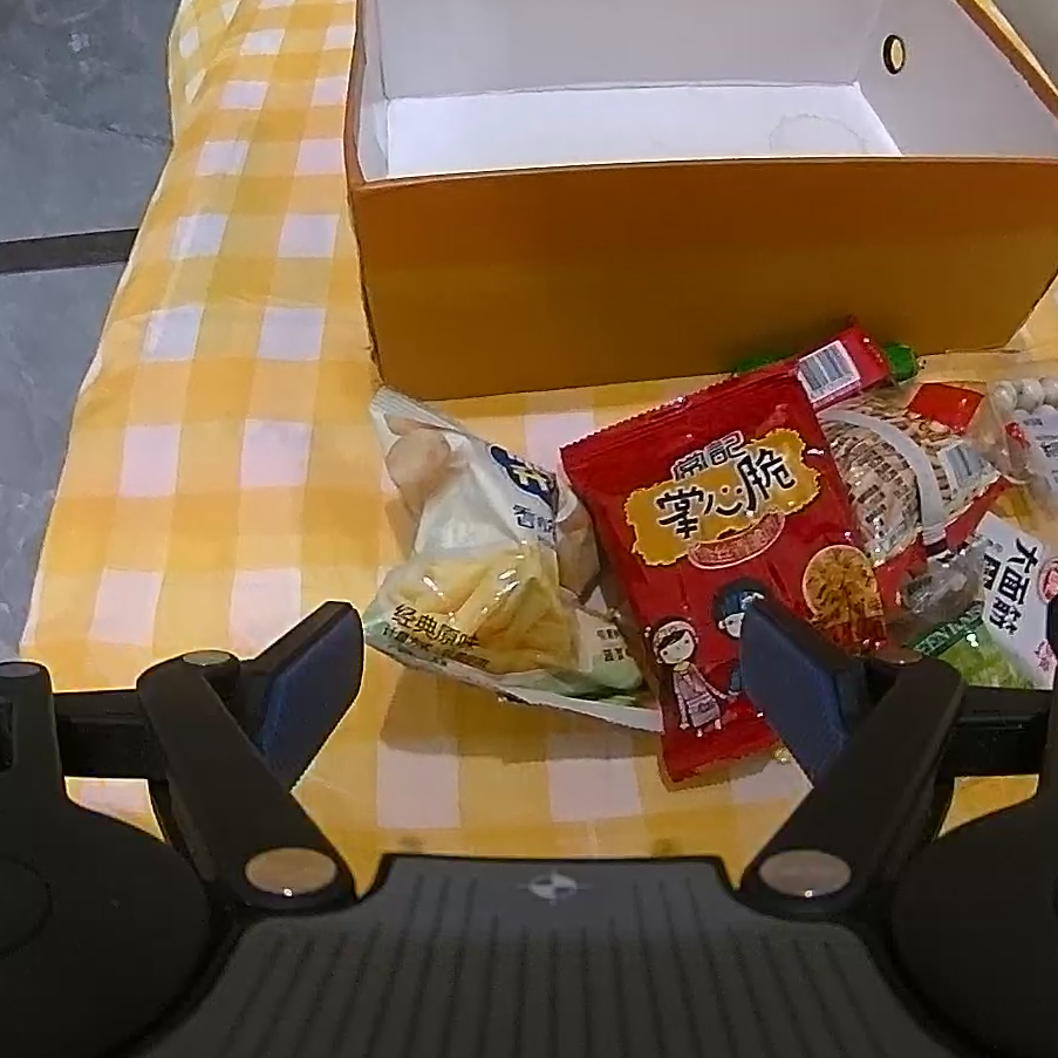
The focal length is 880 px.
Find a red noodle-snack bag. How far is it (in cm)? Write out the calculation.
Position in the image: (723, 551)
Edges: (622, 609), (859, 530)
Span in the image = √((859 − 622)² + (609 − 530)²) = 250 px
Physical span ≈ 8.0 cm
Distance from the camera = focal length × physical span ÷ span in the image = 880 × 8.0 ÷ 250 = 28.2 cm
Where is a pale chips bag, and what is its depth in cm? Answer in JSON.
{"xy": [479, 566], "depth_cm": 24.1}
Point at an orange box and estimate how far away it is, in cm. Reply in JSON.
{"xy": [700, 247], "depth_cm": 30.0}
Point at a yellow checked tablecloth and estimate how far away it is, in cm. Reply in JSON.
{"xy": [197, 388], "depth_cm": 34.9}
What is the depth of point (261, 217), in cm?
41.1
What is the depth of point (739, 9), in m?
0.446
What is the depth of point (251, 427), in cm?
34.0
